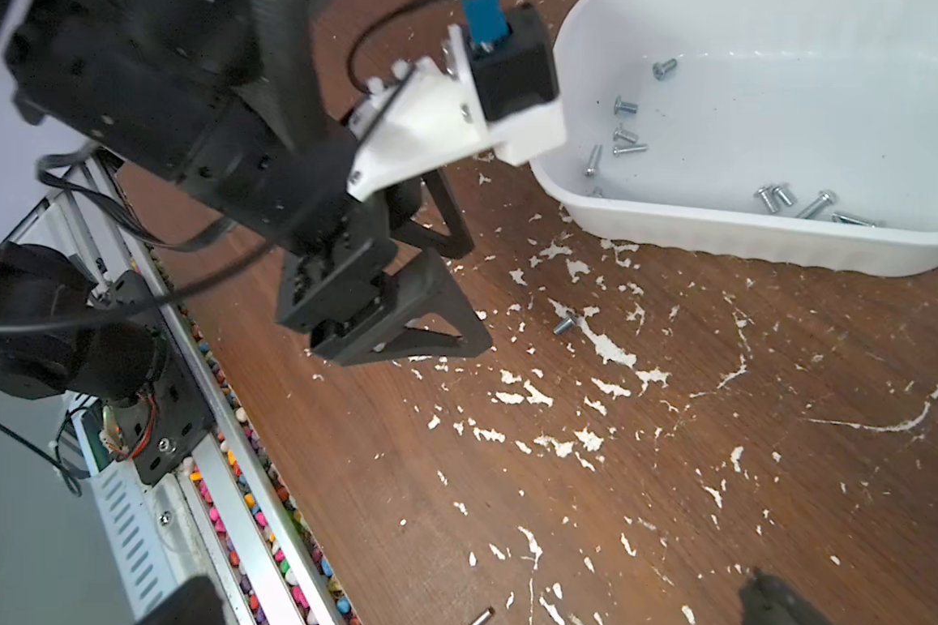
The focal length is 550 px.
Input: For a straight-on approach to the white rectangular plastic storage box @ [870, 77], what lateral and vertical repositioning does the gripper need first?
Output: right 9.3 inches / up 2.1 inches
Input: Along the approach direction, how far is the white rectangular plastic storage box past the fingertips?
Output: about 11.6 inches
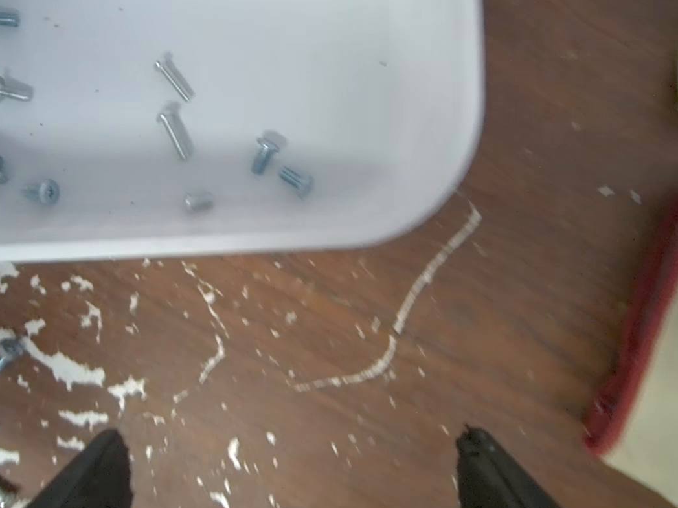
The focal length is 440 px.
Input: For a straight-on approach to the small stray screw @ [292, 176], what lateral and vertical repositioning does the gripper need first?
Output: right 0.0 inches / up 0.3 inches
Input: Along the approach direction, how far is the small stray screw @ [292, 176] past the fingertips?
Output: about 5.2 inches
